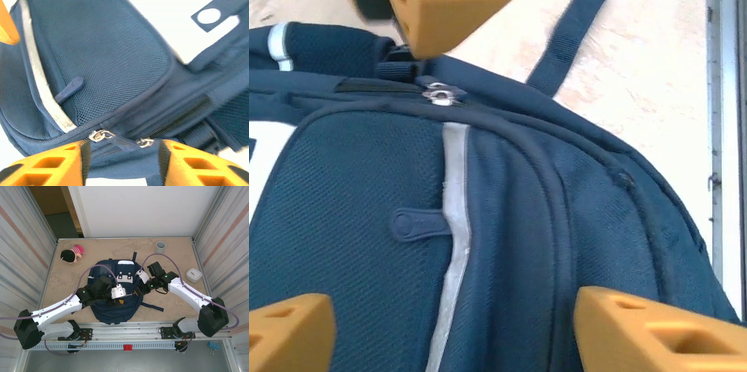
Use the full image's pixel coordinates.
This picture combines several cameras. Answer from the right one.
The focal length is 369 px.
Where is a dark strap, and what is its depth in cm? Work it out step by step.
Position in the image: (573, 20)
Edge pixels: (560, 17), (586, 31)
Size in pixels = sqrt((586 - 560)**2 + (31 - 17)**2) = 30 px
Real size ~ 2.3 cm
Distance = focal length * real size / size in pixels = 369 * 2.3 / 30 = 28.3 cm
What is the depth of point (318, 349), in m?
0.09
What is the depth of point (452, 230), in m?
0.12
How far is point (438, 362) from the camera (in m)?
0.11
